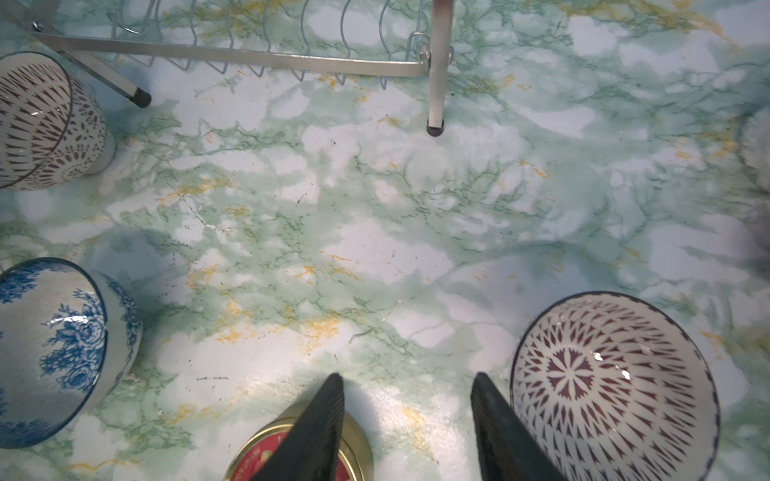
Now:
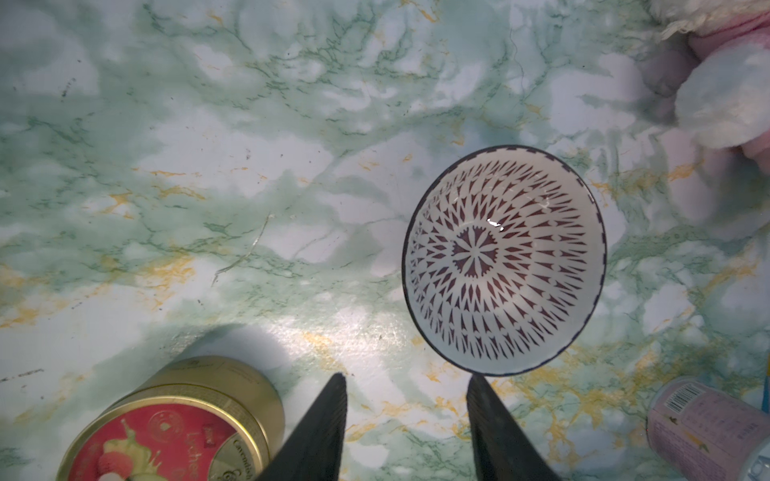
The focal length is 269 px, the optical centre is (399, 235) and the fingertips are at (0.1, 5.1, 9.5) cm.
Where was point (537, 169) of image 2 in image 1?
[639, 315]
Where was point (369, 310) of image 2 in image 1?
[462, 403]
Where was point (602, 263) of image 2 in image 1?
[715, 424]
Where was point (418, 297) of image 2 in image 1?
[517, 405]
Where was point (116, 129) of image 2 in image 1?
[319, 225]
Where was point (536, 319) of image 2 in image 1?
[637, 464]
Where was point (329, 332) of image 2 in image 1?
[424, 413]
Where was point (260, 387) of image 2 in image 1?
[362, 445]
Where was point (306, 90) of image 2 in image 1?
[441, 215]
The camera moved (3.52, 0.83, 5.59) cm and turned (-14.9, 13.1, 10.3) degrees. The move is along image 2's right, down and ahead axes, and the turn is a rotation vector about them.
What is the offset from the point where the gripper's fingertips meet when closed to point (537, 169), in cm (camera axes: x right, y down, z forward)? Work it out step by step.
In image 1: (639, 315)
Lens distortion: small, but non-square pixels can throw off triangulation
Depth by eye ~ 15.3 cm
Right of the camera ~ 7.8 cm
Down from the camera ~ -3.5 cm
Offset = (right, down, depth) - fingertips = (7.8, -3.5, 15.3) - (0.1, 5.1, 9.5) = (7.7, -8.6, 5.8) cm
Is that point where the fingertips would close? no
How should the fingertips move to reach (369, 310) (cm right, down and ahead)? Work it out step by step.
In image 1: (462, 403)
Lens distortion: small
Without the rotation = (462, 403) rotated by (14.9, -13.1, -10.3) degrees = (415, 308)
Parallax in x = 415 - 369 = 46 px
Pixels from centre = 415 - 399 = 16 px
Depth = (focal length * move right - pixels from centre * move ahead) / parallax = (269 * 3.52 - 16 * 5.59) / 46 = (946.88 - 89.44) / 46 = 857.44 / 46 = 18.6 cm
Right of the camera ~ -2.1 cm
Down from the camera ~ 4.9 cm
Offset = (right, down, depth) - fingertips = (-2.1, 4.9, 18.6) - (0.1, 5.1, 9.5) = (-2.2, -0.2, 9.1) cm
Is that point where the fingertips would close? no
